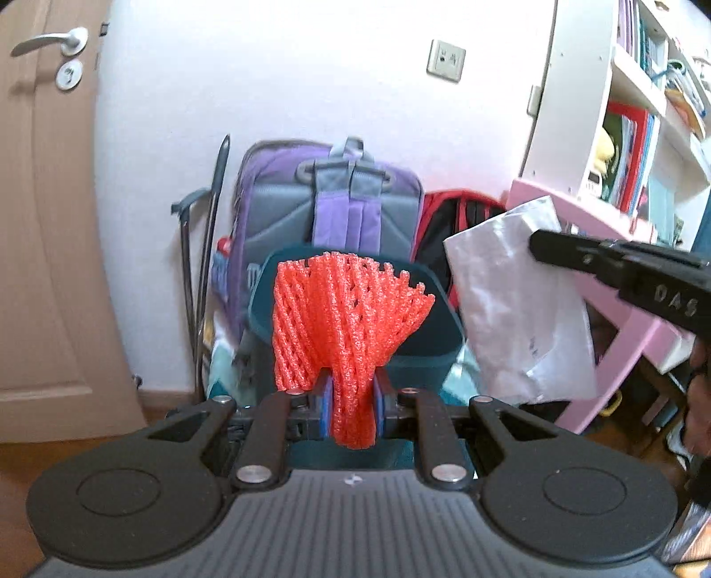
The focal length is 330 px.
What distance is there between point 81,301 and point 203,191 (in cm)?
36.5

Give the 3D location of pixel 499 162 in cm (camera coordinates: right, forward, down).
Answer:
(37.5, 73.2, -33.7)

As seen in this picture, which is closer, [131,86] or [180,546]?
[180,546]

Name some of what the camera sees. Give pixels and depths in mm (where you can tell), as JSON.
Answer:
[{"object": "teal bin", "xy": [433, 331], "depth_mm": 415}, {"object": "pink table", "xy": [622, 338], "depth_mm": 448}, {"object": "red-and-black backpack", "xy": [449, 218], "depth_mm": 706}, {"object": "white plastic bag", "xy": [516, 307]}, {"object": "red foam net", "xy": [345, 325]}, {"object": "purple backpack", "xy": [285, 214], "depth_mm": 477}]

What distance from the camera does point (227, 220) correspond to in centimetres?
63.7

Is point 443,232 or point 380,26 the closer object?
point 380,26

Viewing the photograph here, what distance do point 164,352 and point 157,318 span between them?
117 millimetres

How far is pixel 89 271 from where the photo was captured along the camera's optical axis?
52.3cm

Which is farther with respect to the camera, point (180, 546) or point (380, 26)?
point (380, 26)

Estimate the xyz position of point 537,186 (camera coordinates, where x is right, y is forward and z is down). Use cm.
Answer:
(43.8, 66.3, -25.7)

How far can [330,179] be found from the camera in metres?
0.461

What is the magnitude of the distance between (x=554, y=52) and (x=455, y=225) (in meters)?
0.562

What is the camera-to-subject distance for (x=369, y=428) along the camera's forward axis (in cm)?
13.4

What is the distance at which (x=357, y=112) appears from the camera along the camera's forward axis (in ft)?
1.992

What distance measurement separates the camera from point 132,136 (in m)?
0.505

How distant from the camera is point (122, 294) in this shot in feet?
2.231

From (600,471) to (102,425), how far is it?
42.72 inches

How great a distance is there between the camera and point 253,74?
51.5 cm
